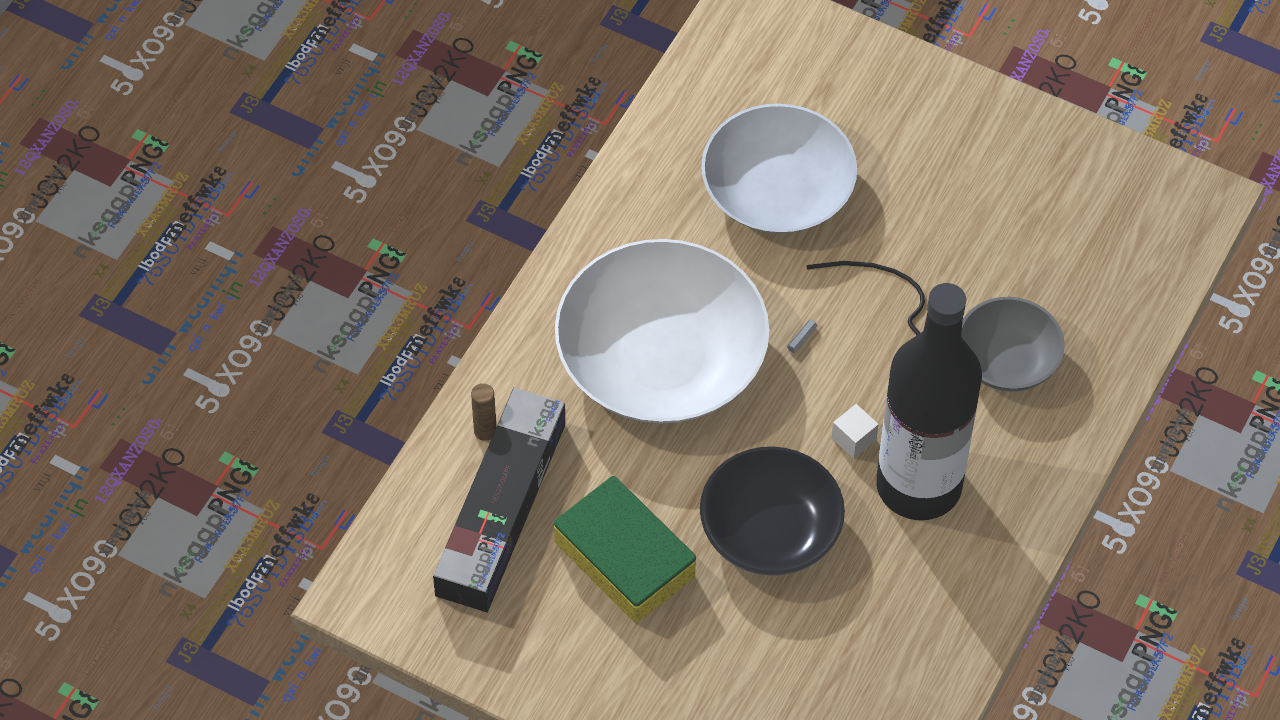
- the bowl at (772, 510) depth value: 2.9 m
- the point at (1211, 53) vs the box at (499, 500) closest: the box at (499, 500)
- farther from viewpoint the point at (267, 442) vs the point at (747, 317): the point at (267, 442)
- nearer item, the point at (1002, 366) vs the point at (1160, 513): the point at (1002, 366)
